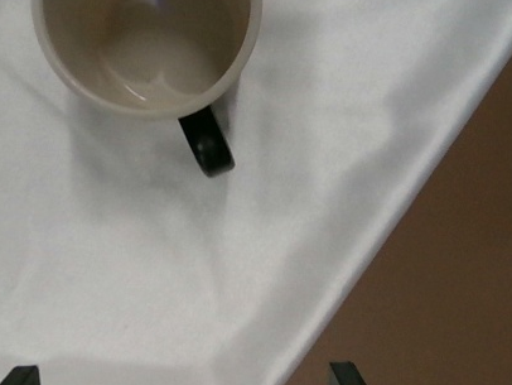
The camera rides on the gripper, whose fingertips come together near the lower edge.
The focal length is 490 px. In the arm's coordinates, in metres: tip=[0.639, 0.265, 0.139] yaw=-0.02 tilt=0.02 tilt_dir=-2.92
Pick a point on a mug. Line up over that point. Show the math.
Mug: pixel (148, 3)
Spot straight below the gripper: (204, 263)
Offset right in the picture ~ -0.030 m
Offset up in the picture ~ 0.154 m
Picture right, in the arm's axes = (cos(yaw), sin(yaw)) = (cos(-0.02), sin(-0.02)) = (1.000, -0.020)
Picture up, in the arm's axes = (-sin(yaw), cos(yaw)) = (0.020, 1.000)
Move = offset right * picture right + offset up * picture up = -0.030 * (1.000, -0.020) + 0.154 * (0.020, 1.000) = (-0.027, 0.155) m
New position = tip + move = (0.639, 0.265) + (-0.027, 0.155) = (0.612, 0.420) m
Length of the move = sqrt((-0.027)**2 + 0.155**2) = 0.157 m
Lined up to begin with (within 0.02 m)? 0.157 >= 0.02, so no
